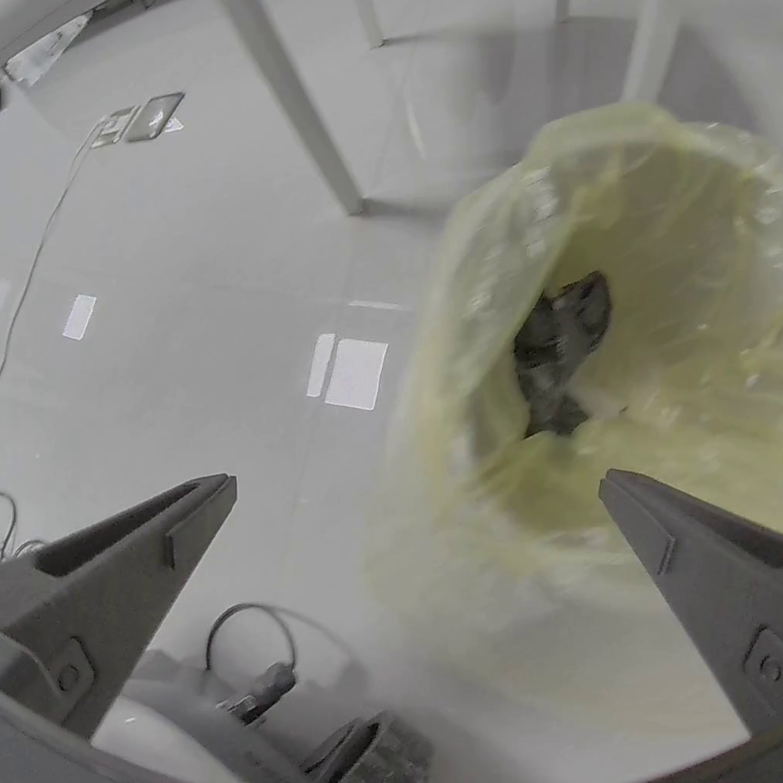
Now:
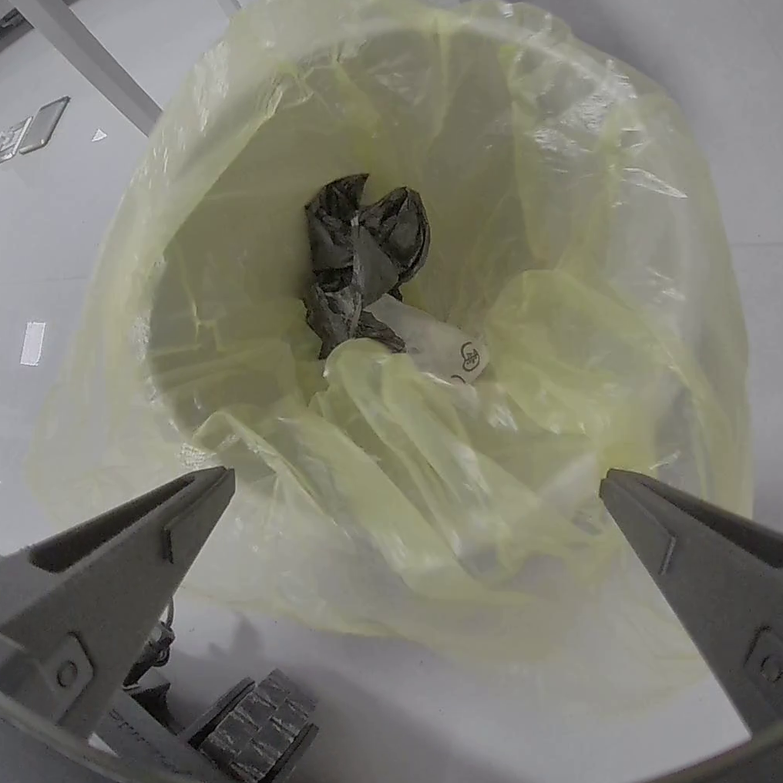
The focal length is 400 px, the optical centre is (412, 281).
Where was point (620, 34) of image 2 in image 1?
[756, 121]
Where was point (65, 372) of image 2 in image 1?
[168, 378]
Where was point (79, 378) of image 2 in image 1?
[186, 387]
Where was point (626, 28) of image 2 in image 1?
[760, 116]
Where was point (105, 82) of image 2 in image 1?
[284, 94]
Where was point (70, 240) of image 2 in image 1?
[183, 241]
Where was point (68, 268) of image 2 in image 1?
[180, 270]
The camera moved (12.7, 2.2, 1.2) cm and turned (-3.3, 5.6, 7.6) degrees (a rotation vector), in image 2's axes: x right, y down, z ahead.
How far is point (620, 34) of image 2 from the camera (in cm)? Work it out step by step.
In image 1: (756, 121)
Lens distortion: too large to triangulate
Depth by eye ≈ 45.3 cm
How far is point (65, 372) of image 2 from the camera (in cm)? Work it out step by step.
In image 1: (168, 378)
Lens distortion: too large to triangulate
Depth by eye ≈ 43.7 cm
